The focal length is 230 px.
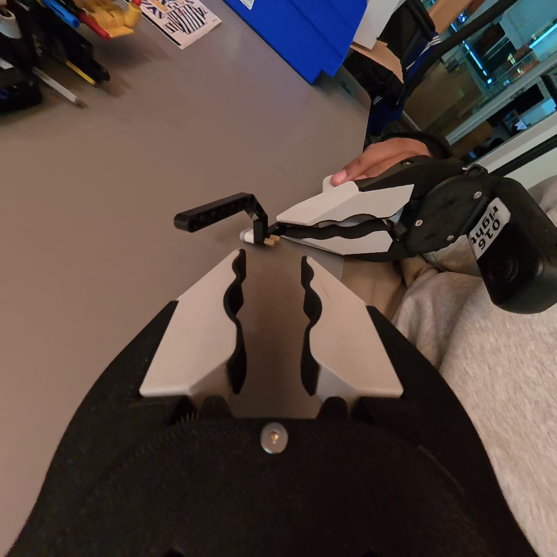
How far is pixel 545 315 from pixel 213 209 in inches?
9.65

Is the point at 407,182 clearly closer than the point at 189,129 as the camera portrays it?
Yes

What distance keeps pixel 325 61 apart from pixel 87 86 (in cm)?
30.3

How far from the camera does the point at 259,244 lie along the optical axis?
0.178m

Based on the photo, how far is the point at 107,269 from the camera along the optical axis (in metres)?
0.125

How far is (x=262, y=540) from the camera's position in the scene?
3.8 centimetres

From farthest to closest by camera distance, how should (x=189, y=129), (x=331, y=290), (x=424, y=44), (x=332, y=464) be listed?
(x=424, y=44)
(x=189, y=129)
(x=331, y=290)
(x=332, y=464)

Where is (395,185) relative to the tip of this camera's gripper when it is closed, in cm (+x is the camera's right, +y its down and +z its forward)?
(8.3, -5.2, 1.4)

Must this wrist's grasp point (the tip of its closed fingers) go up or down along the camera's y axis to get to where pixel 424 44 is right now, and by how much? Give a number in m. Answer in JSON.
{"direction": "up", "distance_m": 1.682}

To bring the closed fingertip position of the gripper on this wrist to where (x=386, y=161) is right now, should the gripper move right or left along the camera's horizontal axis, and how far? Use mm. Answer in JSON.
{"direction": "right", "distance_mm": 91}

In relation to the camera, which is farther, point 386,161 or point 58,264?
point 386,161

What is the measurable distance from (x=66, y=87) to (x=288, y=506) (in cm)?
23.8

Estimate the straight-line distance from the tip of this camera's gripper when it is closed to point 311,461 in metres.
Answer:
0.118

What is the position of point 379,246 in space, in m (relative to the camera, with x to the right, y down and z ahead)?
(0.090, -0.029, 0.208)

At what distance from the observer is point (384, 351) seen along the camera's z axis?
74mm

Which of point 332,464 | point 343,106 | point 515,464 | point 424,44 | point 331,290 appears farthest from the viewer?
point 424,44

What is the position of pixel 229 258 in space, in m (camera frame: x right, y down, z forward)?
(-0.026, -0.010, 0.122)

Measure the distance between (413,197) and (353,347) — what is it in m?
0.151

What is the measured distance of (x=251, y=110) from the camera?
0.247 m

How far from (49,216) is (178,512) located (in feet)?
0.480

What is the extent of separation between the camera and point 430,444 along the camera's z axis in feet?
0.173

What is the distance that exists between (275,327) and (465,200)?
173mm

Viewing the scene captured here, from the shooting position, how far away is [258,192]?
0.681 ft

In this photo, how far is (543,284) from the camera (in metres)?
0.129

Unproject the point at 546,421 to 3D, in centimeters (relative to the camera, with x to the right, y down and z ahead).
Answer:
(16.8, 9.0, 14.7)

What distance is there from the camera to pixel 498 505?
0.045 meters

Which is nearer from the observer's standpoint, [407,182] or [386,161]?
[407,182]
